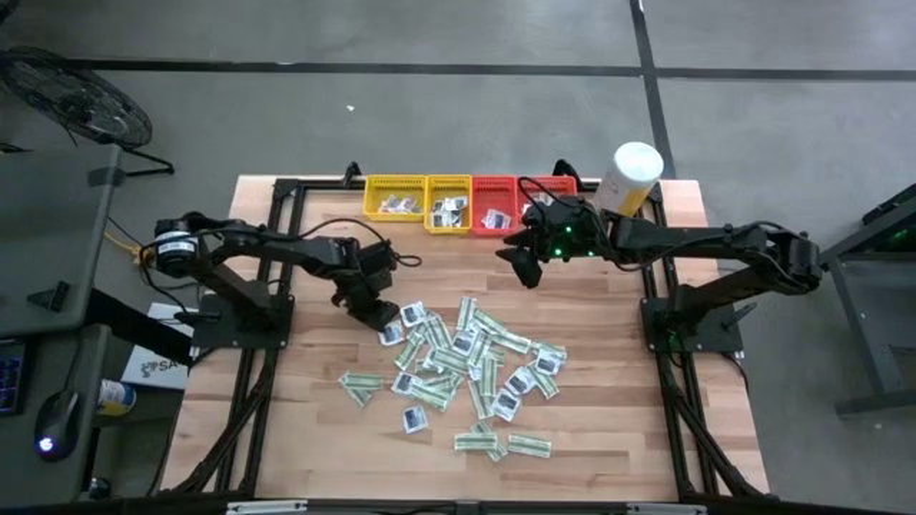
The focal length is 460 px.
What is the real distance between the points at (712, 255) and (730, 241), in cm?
3.5
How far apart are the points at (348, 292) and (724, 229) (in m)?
0.683
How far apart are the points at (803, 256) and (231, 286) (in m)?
0.927
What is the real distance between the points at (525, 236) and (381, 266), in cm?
29.5
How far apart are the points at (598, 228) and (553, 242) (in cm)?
9.5
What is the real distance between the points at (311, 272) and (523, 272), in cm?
38.5
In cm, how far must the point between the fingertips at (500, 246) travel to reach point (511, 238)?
2.9
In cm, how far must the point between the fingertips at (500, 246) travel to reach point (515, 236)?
3.8
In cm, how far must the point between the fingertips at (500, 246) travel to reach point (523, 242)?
4.7
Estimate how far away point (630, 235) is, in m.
0.758
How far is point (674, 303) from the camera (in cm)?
90.3
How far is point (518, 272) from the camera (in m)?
0.818
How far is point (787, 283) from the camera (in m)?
0.673
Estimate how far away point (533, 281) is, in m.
0.824
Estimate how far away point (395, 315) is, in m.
0.938
